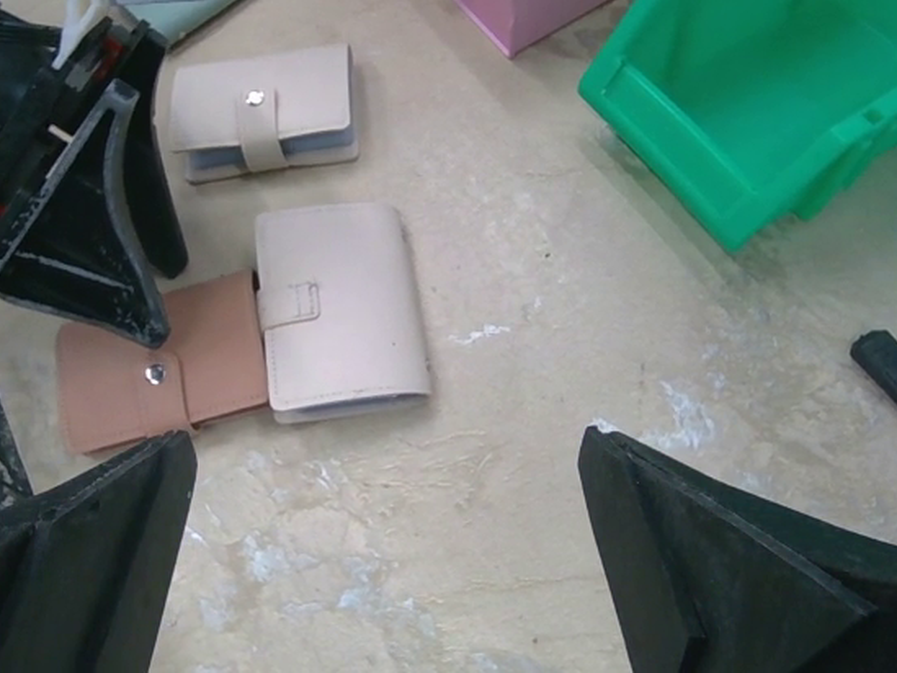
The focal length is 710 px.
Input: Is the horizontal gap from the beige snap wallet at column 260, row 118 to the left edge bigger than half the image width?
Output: No
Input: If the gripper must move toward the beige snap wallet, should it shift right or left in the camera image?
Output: Left
